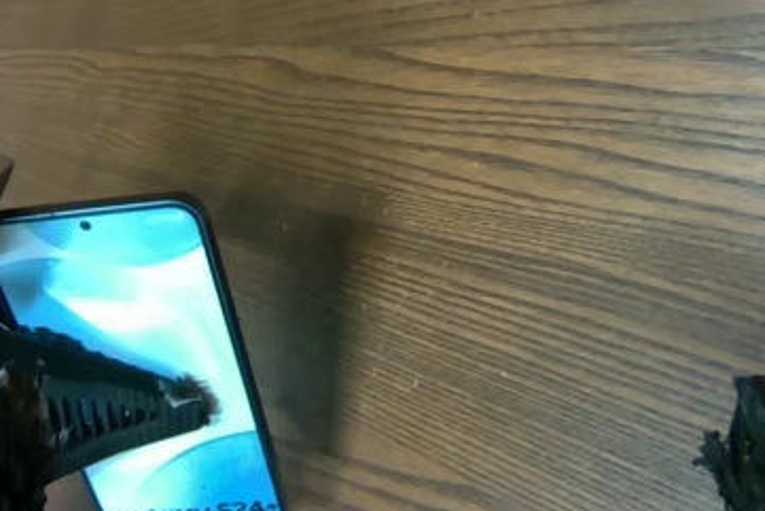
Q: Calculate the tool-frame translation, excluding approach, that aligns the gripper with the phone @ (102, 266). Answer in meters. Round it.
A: Left 0.10 m, then down 0.06 m
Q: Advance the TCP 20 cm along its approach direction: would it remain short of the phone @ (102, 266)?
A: No
